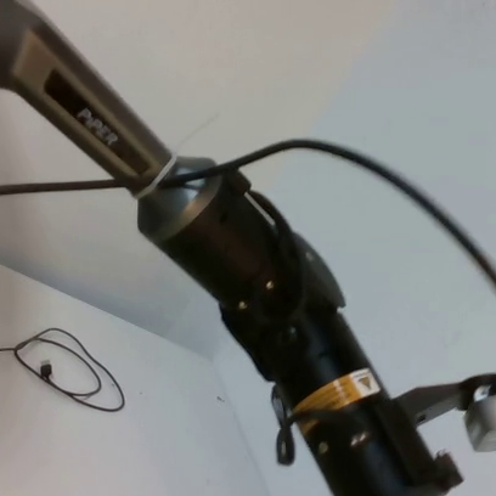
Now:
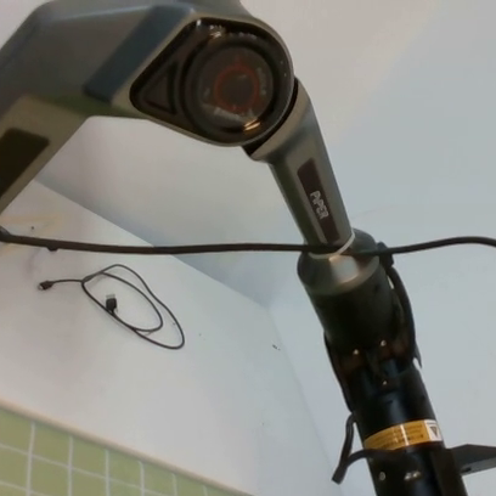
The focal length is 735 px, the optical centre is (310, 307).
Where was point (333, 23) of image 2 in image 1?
[257, 80]
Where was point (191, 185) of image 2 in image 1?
[126, 242]
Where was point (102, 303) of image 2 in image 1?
[37, 370]
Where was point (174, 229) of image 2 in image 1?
[111, 286]
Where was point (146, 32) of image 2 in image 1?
moved
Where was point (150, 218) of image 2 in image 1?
[85, 277]
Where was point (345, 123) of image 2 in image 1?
[276, 174]
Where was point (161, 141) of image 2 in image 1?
[92, 201]
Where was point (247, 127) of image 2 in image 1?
moved
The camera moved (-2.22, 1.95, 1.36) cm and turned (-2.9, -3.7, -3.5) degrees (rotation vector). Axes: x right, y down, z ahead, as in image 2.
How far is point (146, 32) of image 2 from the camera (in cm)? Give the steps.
Match in image 1: it moved, so can't triangulate
Estimated depth: about 34.3 cm
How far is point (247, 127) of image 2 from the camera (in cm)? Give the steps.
Match in image 1: it moved, so can't triangulate
Estimated depth: about 39.9 cm
